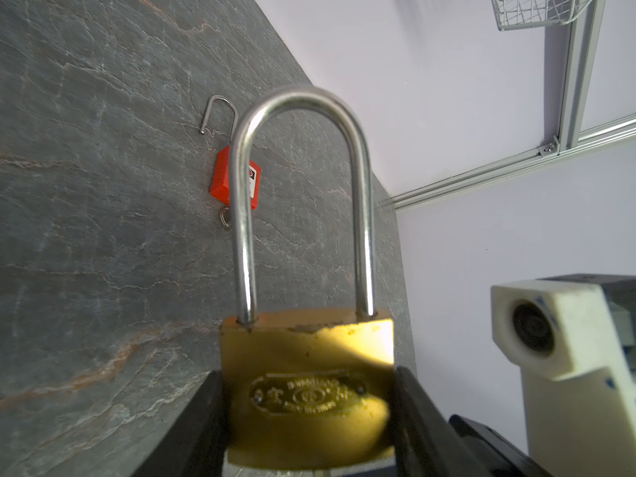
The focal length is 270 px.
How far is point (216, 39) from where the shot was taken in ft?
0.913

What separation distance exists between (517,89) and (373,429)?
2.196 ft

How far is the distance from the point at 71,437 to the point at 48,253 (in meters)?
0.085

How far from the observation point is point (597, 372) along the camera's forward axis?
10.0 centimetres

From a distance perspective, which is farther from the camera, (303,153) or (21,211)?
(303,153)

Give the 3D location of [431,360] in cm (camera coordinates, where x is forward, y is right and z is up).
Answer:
(64.5, 26.4, -26.6)

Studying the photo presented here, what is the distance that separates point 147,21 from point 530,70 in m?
0.620

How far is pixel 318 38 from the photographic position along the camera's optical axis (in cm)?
44.3

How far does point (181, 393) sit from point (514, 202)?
77.3 cm

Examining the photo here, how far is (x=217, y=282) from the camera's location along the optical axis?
8.36 inches

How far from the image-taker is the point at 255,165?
0.835ft

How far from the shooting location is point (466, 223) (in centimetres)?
71.2

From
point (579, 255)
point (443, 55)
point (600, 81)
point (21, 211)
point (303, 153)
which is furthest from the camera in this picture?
point (579, 255)

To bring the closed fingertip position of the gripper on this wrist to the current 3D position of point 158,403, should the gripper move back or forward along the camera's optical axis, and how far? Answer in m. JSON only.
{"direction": "forward", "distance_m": 0.063}

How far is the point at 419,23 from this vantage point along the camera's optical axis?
437mm

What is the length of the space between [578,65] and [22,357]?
741 millimetres

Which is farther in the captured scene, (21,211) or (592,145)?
(592,145)

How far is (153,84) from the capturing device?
202 mm

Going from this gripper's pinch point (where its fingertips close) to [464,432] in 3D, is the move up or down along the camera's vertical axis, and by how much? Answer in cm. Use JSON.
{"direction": "down", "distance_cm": 4.2}

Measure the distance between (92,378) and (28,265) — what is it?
2.41 inches

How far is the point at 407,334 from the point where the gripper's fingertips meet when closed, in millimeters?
566

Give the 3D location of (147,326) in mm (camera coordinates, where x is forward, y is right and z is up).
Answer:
(162, -106, -51)

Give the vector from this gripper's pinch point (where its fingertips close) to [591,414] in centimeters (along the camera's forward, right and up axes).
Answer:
(0.8, 10.4, -1.0)

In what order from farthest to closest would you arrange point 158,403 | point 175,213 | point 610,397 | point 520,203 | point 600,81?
point 520,203 → point 600,81 → point 175,213 → point 158,403 → point 610,397

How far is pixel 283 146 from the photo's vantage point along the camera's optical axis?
344 mm

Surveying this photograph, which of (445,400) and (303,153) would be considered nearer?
(303,153)

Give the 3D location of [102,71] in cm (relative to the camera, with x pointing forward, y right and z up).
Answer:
(17.1, -14.6, 10.6)
